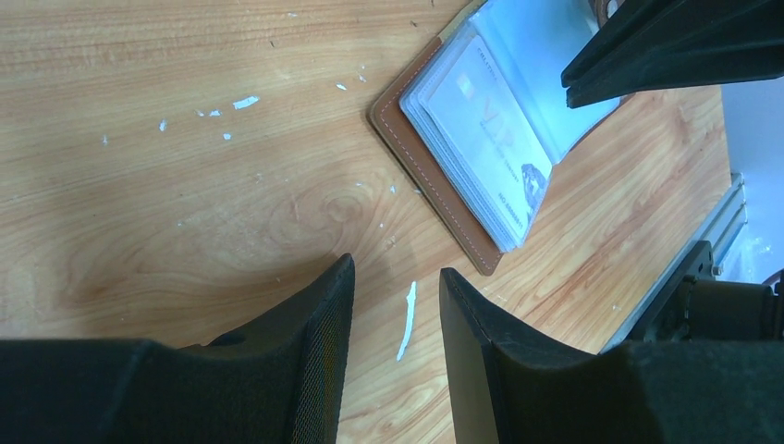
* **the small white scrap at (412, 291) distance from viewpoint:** 175 mm
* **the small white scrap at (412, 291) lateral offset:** Right 6 mm
